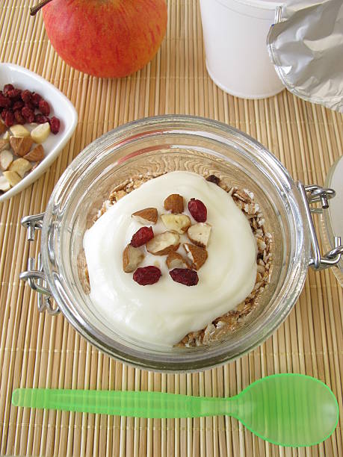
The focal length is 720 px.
I'm about to grab the almond piece near column 164, row 243. How wide is it? I need it in metres.
0.008 metres.
How long is the green plastic spoon near column 252, row 407 physically?
A: 0.064 metres B: 0.135 metres C: 0.030 metres
B: 0.135 metres
width of the spoon handle near column 122, row 403? I need it in metres.
0.010 metres.
Figure out the length of the spoon handle near column 122, row 403.
A: 0.400 metres B: 0.244 metres C: 0.091 metres D: 0.149 metres
C: 0.091 metres
For a two-finger grasp, how wide is the yogurt swirl near column 167, row 295?
A: 0.143 metres B: 0.031 metres C: 0.015 metres D: 0.067 metres
D: 0.067 metres
How much does the almond piece near column 164, row 243 measure along its longest side? I need it in metres.
0.013 metres.
How far back from the lens is the almond piece near column 164, row 243?
A: 0.268 metres B: 0.163 metres
A: 0.268 metres
